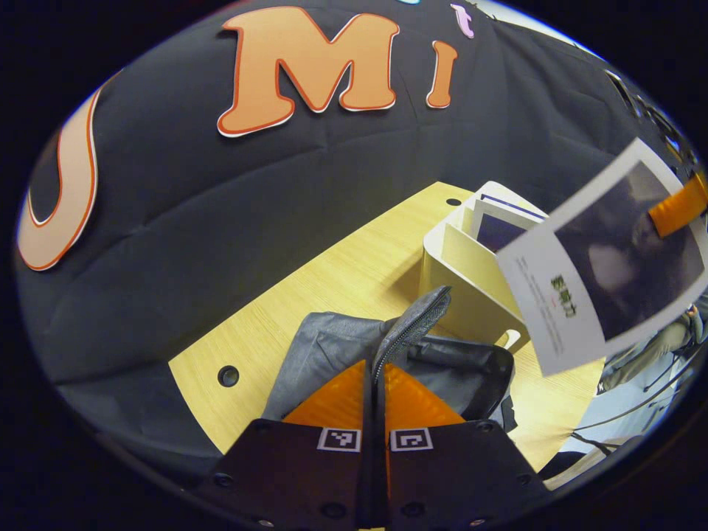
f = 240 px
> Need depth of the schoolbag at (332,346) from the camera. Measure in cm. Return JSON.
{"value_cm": 39.0}
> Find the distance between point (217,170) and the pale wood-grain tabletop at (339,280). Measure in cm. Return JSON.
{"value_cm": 37.7}
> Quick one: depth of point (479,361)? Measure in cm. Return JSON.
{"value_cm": 32.6}
